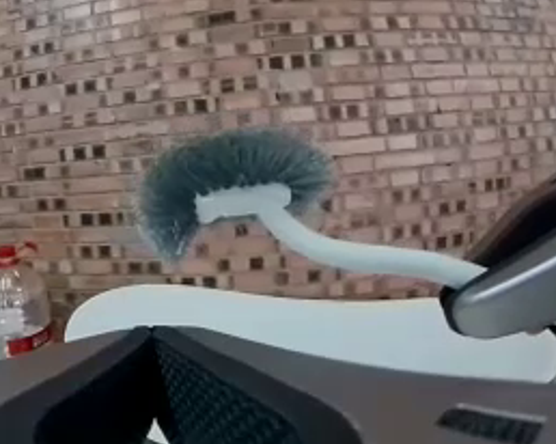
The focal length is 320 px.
Prompt: Is the bathtub at pixel (307, 320) or is the surface at (20, 313) the farther one from the camera?
Response: The bathtub at pixel (307, 320)

Prompt: Are the camera and the surface at (190, 302) separated by more than 46 cm?
Response: Yes

Prompt: How far off is the surface at (121, 236) from whoever took this picture in cm?
Response: About 107.3 cm

Prompt: The bathtub at pixel (307, 320) to the surface at (244, 227), how far in cm?
Response: About 37.8 cm

